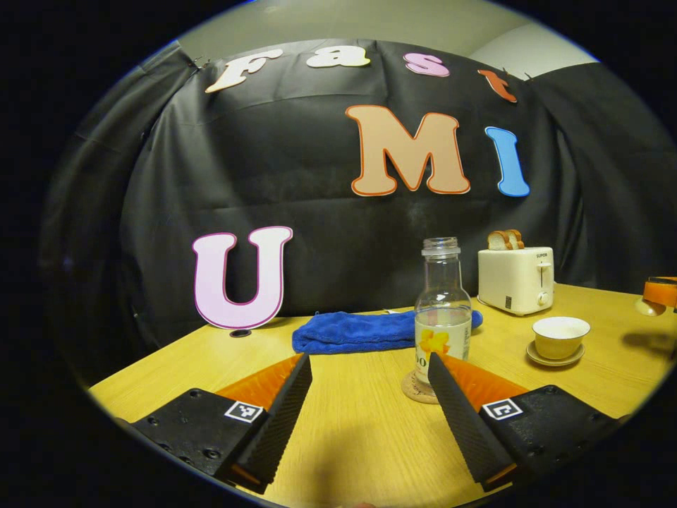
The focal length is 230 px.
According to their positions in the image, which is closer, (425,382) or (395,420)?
(395,420)

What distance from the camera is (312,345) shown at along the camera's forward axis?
376 mm

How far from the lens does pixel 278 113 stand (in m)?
0.599

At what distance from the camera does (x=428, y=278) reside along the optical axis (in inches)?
8.27

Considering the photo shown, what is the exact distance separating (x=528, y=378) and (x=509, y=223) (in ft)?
2.284

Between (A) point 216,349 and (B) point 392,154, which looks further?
(B) point 392,154

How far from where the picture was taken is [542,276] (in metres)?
0.369

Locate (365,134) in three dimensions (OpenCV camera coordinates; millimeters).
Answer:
(66, -396, 572)

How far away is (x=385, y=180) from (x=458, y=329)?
0.519 metres

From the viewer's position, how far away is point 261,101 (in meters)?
0.600

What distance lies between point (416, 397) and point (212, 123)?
1.025 m

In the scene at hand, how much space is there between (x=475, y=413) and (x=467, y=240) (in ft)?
2.316

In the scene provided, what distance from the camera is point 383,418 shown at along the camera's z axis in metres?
0.170

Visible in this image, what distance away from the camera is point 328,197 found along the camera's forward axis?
2.061 feet

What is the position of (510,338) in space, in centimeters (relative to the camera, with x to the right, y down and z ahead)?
(30.2, 17.4, 29.1)

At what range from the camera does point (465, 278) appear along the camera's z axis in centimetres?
65.1

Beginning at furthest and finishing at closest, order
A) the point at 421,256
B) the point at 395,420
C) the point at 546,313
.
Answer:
1. the point at 421,256
2. the point at 546,313
3. the point at 395,420

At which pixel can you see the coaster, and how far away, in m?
[415, 389], 0.210 m
